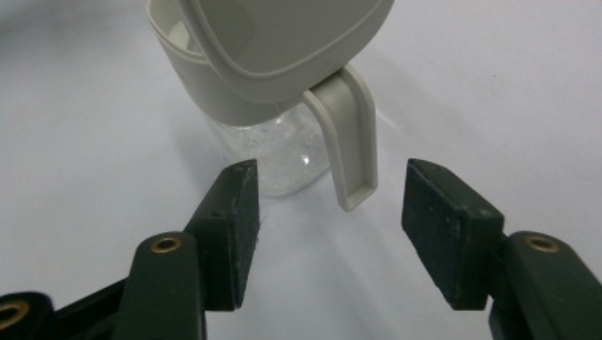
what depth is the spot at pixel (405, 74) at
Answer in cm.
24.1cm
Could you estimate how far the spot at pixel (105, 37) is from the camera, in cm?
33.2cm
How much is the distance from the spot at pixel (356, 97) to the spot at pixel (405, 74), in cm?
13.2cm
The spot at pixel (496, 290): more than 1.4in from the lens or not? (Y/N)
Y
